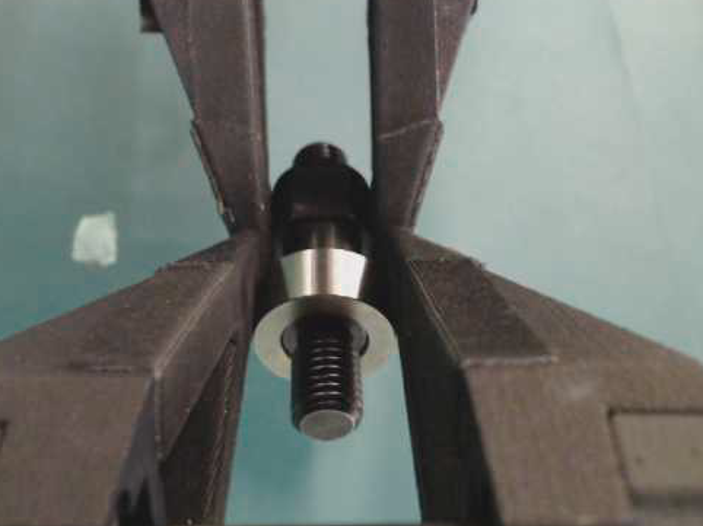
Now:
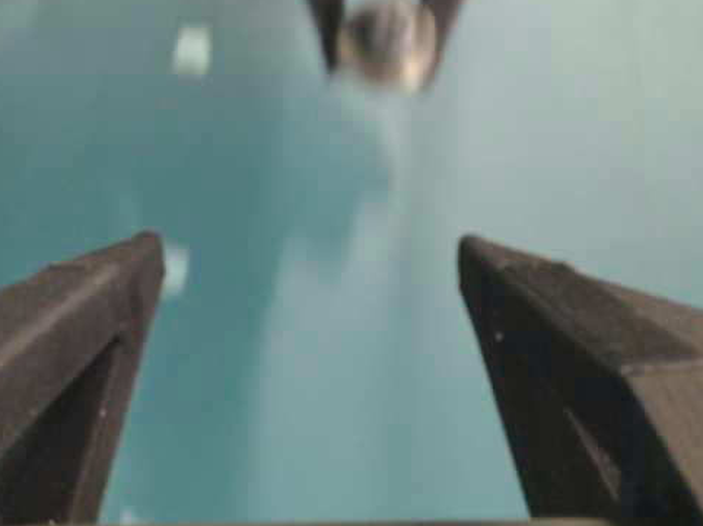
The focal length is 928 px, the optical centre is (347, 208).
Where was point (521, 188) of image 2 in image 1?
hidden
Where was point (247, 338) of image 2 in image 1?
out of view
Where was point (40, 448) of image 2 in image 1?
on the gripper
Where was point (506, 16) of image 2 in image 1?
[496, 145]
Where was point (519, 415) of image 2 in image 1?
on the gripper
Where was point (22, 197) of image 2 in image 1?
out of view
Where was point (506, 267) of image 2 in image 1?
on the gripper
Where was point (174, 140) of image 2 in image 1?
hidden
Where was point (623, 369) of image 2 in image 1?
on the gripper
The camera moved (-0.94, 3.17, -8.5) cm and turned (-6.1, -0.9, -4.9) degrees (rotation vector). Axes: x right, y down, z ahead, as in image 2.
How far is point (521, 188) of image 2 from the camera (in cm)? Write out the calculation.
Same point in image 1: hidden, so can't triangulate
Estimated depth ≈ 35.5 cm
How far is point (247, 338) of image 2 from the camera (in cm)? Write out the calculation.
Same point in image 1: out of view, so can't triangulate
Estimated depth ≈ 30.1 cm
